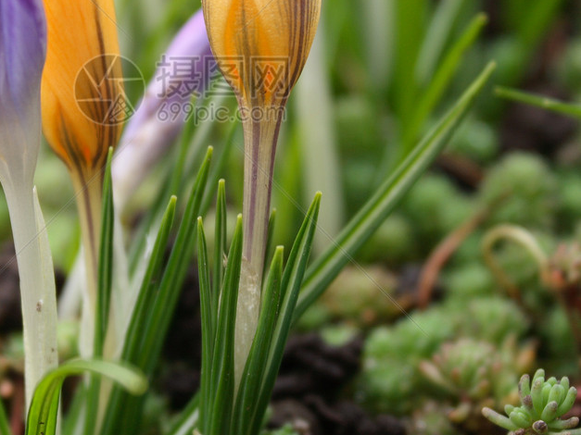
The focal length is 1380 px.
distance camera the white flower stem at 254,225 15 centimetres
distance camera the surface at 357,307 21 centimetres
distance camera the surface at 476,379 18 centimetres
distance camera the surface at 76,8 15 centimetres
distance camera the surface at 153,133 19 centimetres
